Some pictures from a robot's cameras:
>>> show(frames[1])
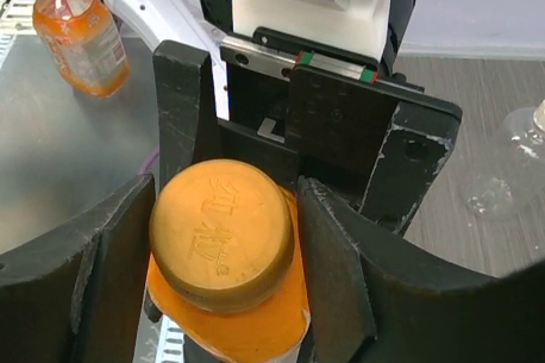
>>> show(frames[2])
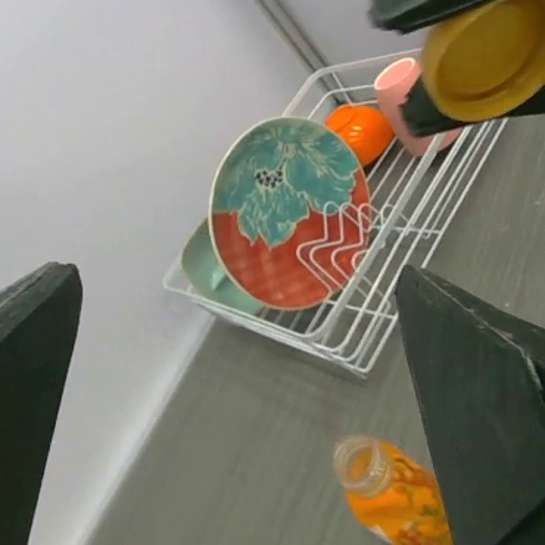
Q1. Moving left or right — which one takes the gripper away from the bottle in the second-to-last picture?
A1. left

